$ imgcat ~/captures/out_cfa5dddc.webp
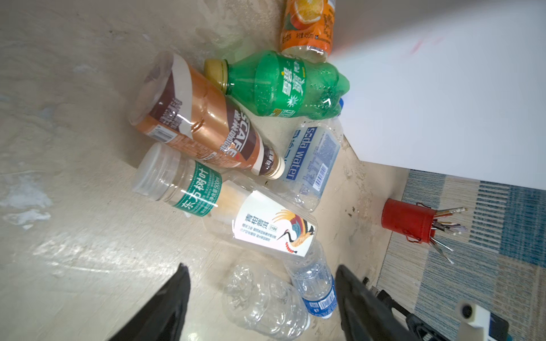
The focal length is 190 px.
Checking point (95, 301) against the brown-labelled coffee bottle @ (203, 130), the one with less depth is the brown-labelled coffee bottle @ (203, 130).
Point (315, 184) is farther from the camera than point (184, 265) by 0.040 m.
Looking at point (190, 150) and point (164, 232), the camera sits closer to point (190, 150).
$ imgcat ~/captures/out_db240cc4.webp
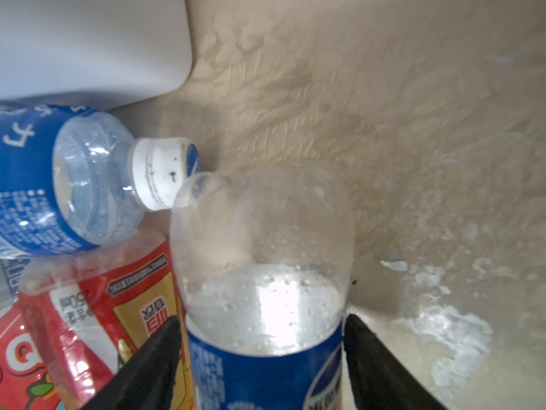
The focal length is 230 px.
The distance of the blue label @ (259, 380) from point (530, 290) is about 0.103 m.
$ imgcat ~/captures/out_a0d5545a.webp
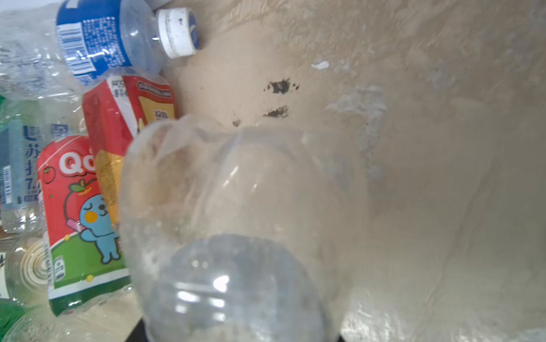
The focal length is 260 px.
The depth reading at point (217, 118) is 0.196 m.
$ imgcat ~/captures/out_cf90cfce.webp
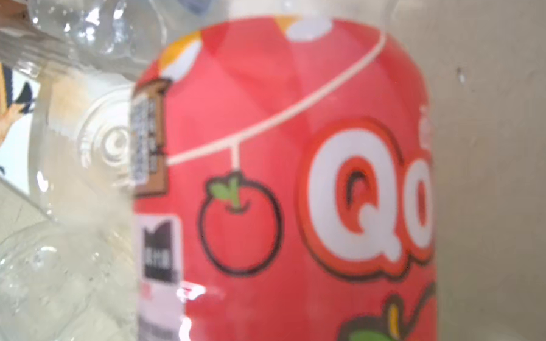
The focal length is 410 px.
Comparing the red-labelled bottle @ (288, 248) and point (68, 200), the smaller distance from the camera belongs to the red-labelled bottle @ (288, 248).
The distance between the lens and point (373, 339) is 0.060 m.
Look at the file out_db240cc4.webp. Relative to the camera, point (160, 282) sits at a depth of 0.113 m.
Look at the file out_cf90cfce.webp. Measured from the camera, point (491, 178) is 0.125 m away.
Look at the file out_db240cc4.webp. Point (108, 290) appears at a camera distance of 0.092 m.
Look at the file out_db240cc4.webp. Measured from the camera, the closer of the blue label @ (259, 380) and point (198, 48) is the blue label @ (259, 380).
